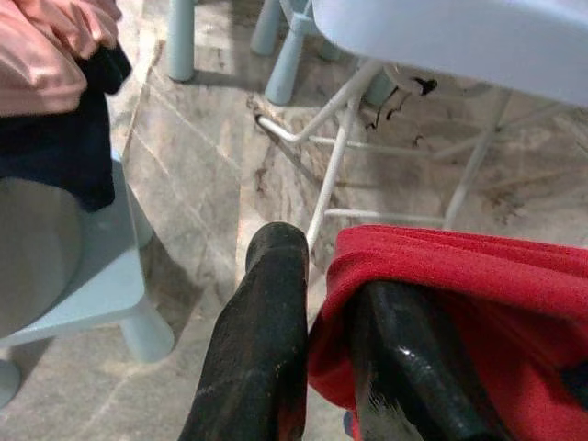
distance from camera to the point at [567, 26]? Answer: approximately 0.183 m
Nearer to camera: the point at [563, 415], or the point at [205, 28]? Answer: the point at [563, 415]
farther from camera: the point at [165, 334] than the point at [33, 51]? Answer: yep
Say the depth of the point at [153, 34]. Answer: approximately 1.122 m
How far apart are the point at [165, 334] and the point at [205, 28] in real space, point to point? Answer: approximately 0.990 m
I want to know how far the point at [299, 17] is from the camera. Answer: approximately 0.975 m
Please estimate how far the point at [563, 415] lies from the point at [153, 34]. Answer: approximately 1.300 m
